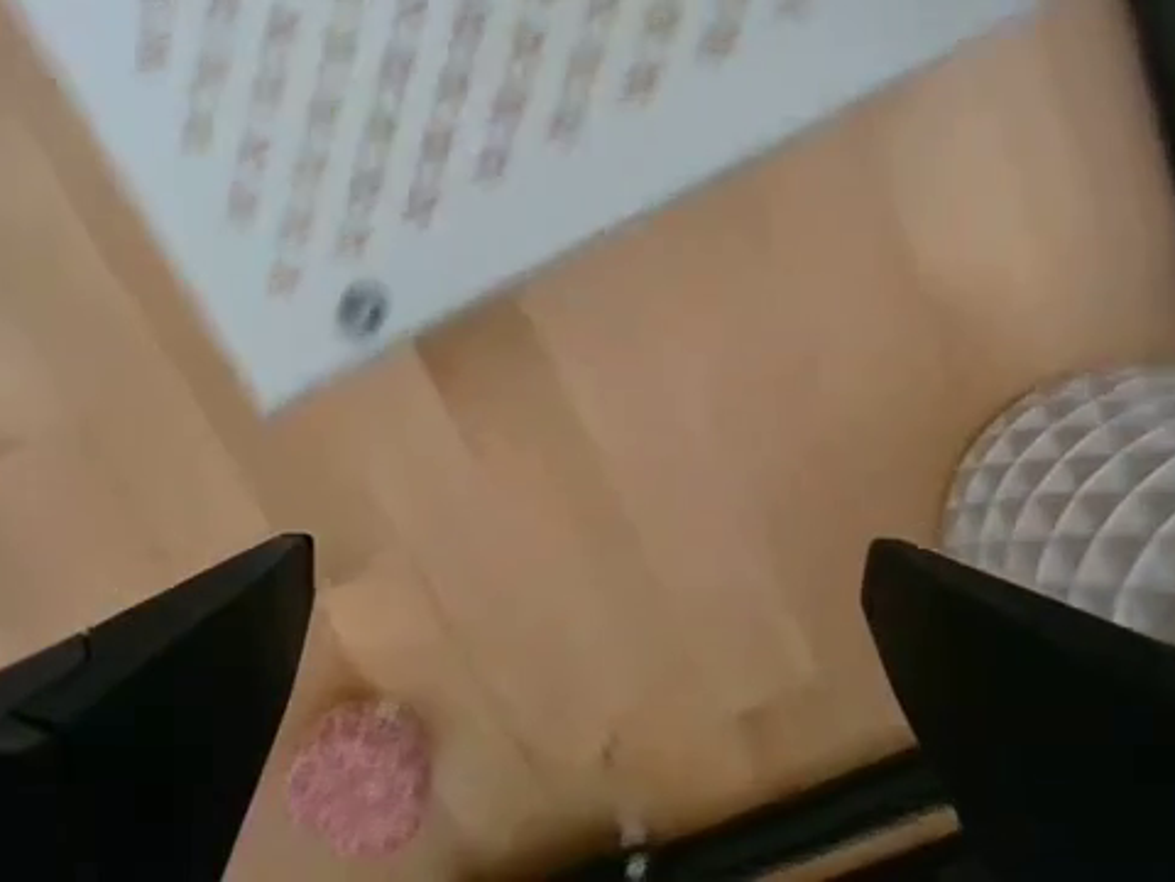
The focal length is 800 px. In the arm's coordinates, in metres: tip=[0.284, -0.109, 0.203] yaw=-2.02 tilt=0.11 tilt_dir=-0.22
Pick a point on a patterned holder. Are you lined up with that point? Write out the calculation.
Patterned holder: pixel (1132, 478)
Where the gripper would land: (565, 349)
Offset right in the picture: about 0.176 m
Offset up in the picture: about -0.028 m
Picture right, in the arm's axes = (cos(yaw), sin(yaw)) = (cos(-2.02), sin(-2.02)) = (-0.434, -0.901)
Picture up, in the arm's axes = (-sin(yaw), cos(yaw)) = (0.901, -0.434)
Move = offset right * picture right + offset up * picture up = 0.176 * (-0.434, -0.901) + (-0.028) * (0.901, -0.434) = (-0.102, -0.146) m
Target = tip + move = (0.284, -0.109) + (-0.102, -0.146) = (0.182, -0.255) m
Length of the move = sqrt((-0.102)^2 + (-0.146)^2) = 0.178 m
Lined up (within 0.02 m)? 0.178 >= 0.02, so no
